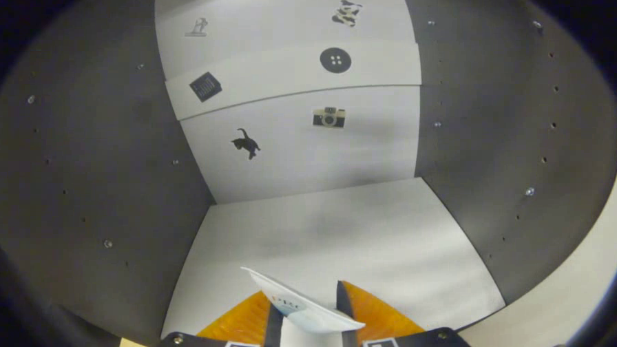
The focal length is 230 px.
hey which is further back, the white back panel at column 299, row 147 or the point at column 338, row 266 the white back panel at column 299, row 147
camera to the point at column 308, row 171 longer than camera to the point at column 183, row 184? yes
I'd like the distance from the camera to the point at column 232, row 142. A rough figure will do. 12 inches
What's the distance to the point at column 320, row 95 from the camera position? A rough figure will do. 11 inches
